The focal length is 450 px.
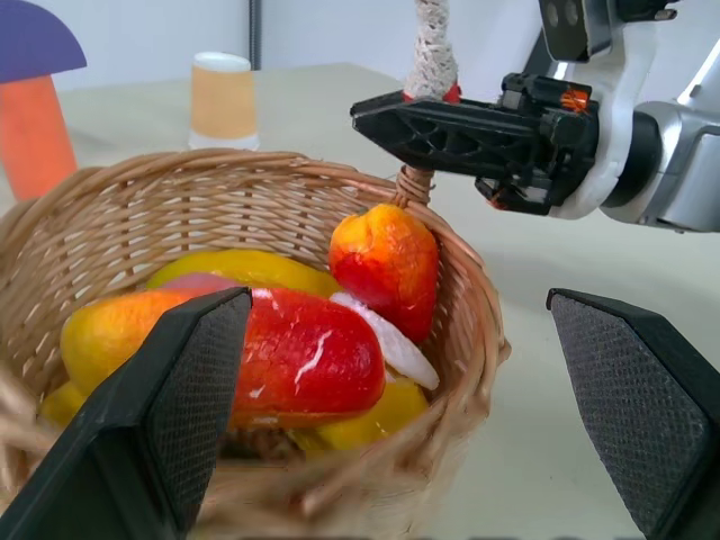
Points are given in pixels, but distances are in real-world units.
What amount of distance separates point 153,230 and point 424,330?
14.8 cm

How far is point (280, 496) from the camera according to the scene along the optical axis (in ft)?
0.317

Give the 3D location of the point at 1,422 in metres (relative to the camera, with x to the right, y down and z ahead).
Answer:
(-0.081, 0.034, 0.099)

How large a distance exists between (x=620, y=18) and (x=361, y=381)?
0.537 ft

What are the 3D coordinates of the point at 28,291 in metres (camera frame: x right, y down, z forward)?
(-0.125, 0.008, 0.165)

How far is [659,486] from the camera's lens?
66mm

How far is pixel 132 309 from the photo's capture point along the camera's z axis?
0.158 m

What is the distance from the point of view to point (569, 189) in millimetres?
184

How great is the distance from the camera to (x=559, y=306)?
0.099 m

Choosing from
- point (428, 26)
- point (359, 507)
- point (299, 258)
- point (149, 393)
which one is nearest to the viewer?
point (149, 393)

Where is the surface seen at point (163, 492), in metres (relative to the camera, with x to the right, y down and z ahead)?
(-0.028, 0.032, 0.064)

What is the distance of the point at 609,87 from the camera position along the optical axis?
0.180 m

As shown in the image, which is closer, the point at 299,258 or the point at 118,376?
the point at 118,376

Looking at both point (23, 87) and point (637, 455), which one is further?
point (23, 87)

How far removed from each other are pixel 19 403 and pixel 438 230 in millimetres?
167

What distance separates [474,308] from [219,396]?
123 mm

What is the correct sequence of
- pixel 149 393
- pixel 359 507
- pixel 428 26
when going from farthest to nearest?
pixel 428 26
pixel 359 507
pixel 149 393

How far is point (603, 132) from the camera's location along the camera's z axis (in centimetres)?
18.0

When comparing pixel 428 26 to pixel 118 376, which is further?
pixel 428 26

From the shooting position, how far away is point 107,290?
21.8 cm

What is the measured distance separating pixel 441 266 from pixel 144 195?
0.148 m

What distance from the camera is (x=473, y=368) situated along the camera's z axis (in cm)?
15.0

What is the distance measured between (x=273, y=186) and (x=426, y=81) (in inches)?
4.21
